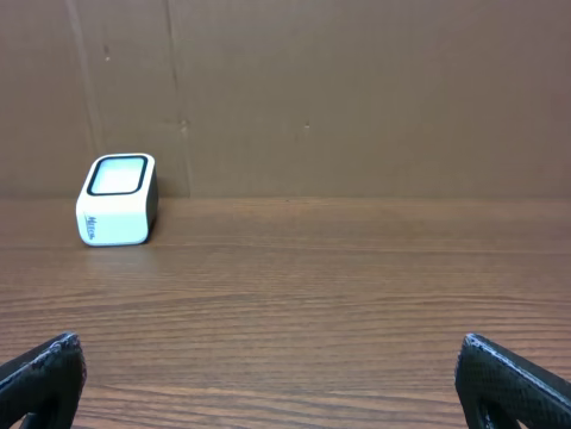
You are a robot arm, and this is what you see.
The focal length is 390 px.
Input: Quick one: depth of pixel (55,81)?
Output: 58.2 cm
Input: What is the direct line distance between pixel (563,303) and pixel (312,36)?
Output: 44.5 cm
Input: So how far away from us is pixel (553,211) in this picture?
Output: 58.8 cm
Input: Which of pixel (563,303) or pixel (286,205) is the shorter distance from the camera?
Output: pixel (563,303)
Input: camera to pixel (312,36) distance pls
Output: 55.0 cm
